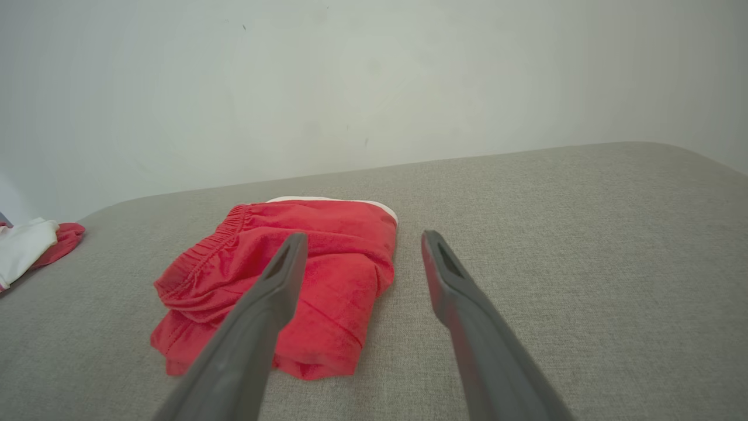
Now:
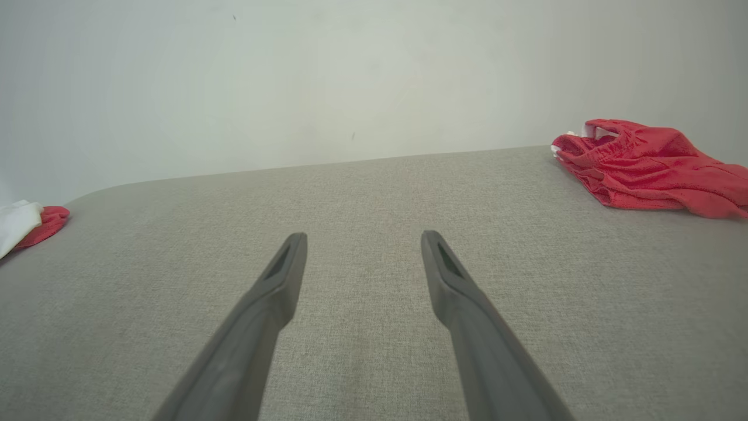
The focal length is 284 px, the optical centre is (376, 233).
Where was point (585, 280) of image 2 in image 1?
[637, 298]
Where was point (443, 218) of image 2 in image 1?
[471, 229]
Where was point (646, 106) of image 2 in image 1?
[671, 102]
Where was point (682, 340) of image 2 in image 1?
out of view
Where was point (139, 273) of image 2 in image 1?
[156, 294]
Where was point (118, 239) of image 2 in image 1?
[134, 257]
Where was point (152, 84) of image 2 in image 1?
[163, 97]
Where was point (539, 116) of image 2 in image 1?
[559, 115]
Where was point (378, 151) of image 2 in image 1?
[392, 157]
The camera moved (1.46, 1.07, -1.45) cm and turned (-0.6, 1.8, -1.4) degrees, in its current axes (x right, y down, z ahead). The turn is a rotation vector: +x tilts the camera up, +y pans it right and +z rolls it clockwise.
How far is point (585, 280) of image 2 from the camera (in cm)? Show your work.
Same point in image 1: (637, 298)
Lens distortion: too large to triangulate
Depth ≈ 20.5 cm
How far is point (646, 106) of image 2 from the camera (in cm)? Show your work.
Same point in image 1: (671, 102)
Lens distortion: too large to triangulate
Depth ≈ 52.6 cm
